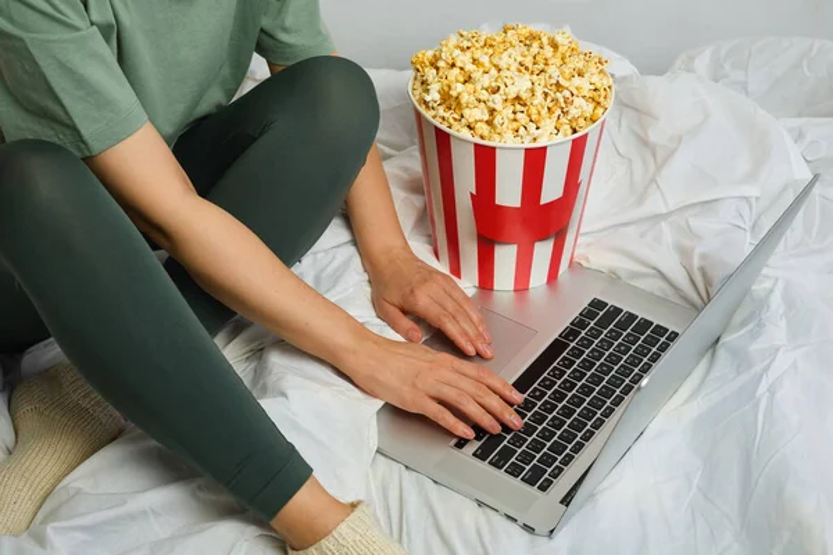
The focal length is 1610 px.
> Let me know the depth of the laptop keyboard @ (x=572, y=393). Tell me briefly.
It's about 4.8 ft away.
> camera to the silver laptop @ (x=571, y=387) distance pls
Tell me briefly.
The camera is 4.8 ft from the silver laptop @ (x=571, y=387).
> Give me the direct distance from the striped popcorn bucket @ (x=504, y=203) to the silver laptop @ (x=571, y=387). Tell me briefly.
Around 0.6 ft.
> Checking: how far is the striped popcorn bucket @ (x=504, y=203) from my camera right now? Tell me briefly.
About 4.9 ft from the camera.
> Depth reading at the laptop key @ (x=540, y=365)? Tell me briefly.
The depth is 4.9 ft.
